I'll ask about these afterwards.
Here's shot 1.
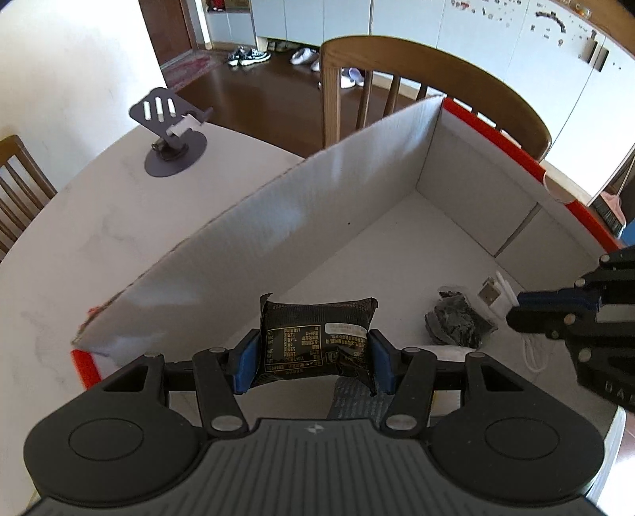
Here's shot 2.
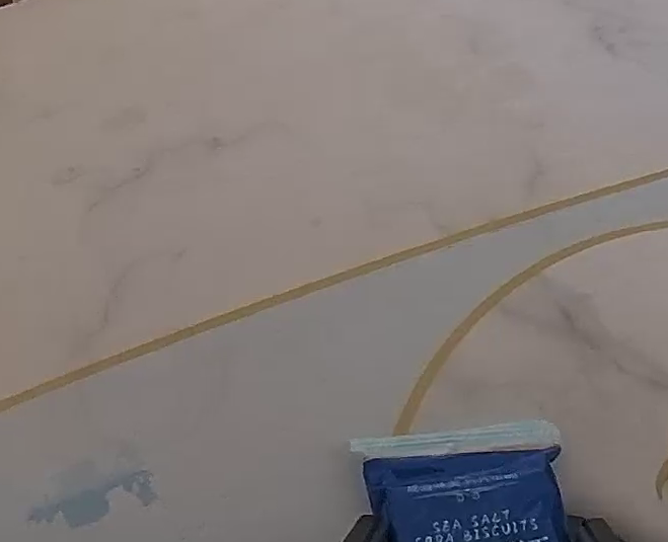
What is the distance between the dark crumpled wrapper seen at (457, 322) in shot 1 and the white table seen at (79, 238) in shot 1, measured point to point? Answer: My estimate is 376 mm.
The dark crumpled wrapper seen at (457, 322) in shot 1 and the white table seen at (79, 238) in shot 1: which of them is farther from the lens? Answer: I'd go with the white table.
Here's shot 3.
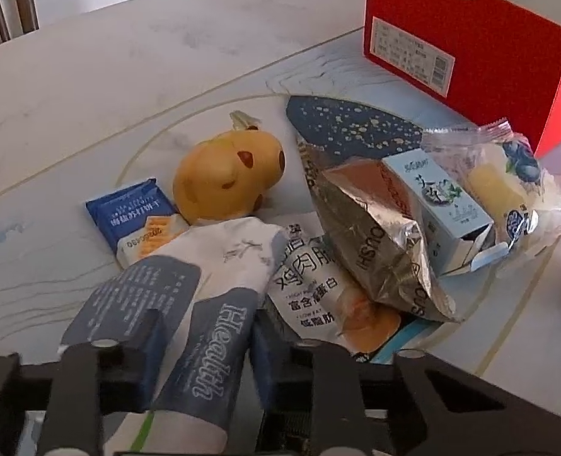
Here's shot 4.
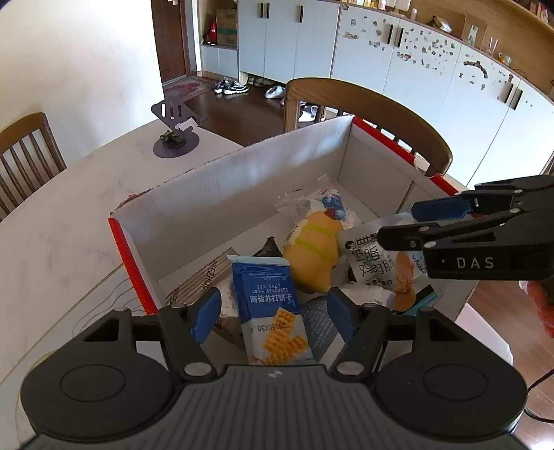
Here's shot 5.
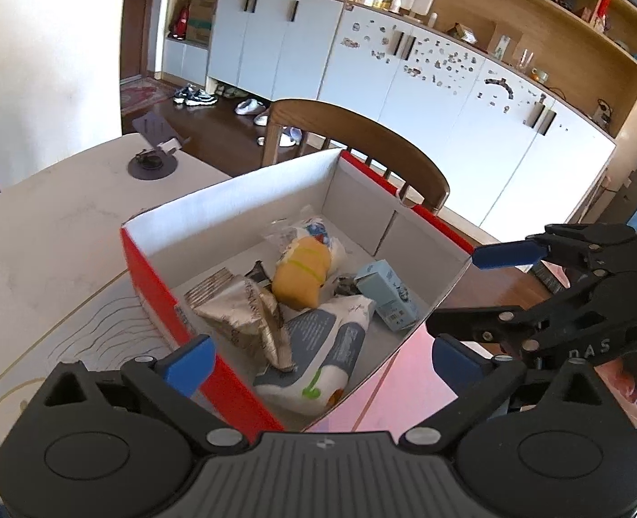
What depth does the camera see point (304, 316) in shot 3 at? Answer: About 221 mm from the camera.
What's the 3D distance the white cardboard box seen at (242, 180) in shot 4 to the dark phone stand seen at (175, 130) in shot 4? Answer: Straight line: 191 mm.
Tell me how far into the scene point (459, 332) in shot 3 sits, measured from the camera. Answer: 231 mm.
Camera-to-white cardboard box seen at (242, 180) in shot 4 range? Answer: 240 mm, roughly.
